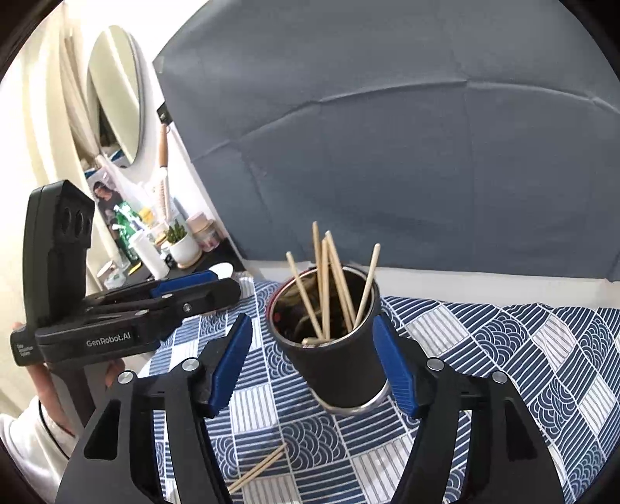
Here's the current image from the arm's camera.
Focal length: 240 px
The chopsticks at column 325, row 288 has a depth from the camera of 24 centimetres.
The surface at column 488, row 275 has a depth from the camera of 33 centimetres.
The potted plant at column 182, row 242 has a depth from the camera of 56 centimetres.
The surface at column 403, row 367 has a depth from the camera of 8 centimetres.
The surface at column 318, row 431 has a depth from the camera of 25 centimetres.
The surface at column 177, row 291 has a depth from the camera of 13 centimetres.
